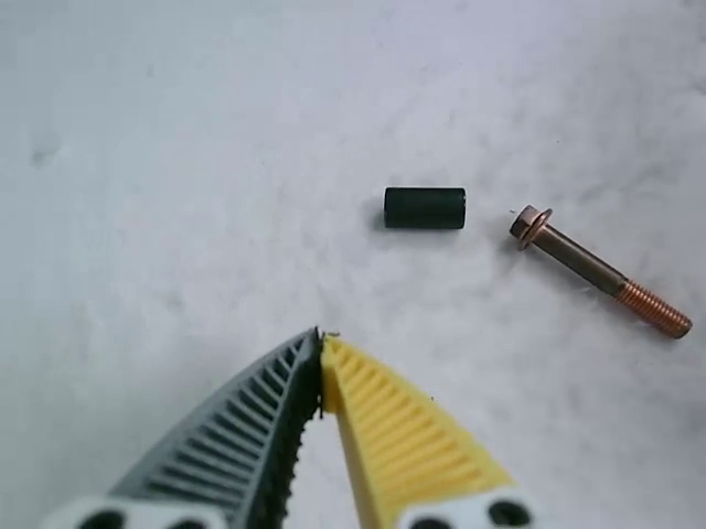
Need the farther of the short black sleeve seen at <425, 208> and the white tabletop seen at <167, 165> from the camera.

the white tabletop

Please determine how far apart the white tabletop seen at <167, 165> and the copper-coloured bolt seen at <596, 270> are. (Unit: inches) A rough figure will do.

~7 in

